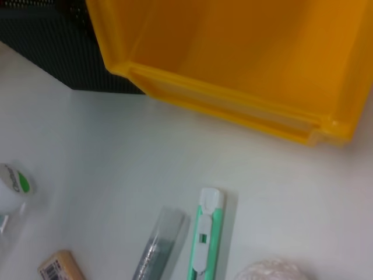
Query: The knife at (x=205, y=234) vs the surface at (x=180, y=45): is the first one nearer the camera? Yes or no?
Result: yes
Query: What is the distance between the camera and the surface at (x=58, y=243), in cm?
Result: ~25.3 cm
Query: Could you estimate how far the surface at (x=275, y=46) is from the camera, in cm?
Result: ~24.1 cm
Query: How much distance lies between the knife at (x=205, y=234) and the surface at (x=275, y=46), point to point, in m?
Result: ~0.133 m
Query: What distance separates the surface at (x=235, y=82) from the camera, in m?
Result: ~0.241 m
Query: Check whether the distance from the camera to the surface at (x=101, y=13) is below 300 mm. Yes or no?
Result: yes
